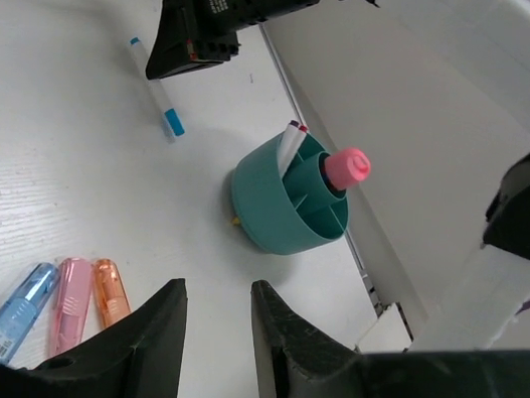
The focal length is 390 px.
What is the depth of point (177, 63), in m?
0.41
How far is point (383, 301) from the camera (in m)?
0.78
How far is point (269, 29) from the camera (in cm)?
78.9
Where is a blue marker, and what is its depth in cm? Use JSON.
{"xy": [140, 55], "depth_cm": 46.7}
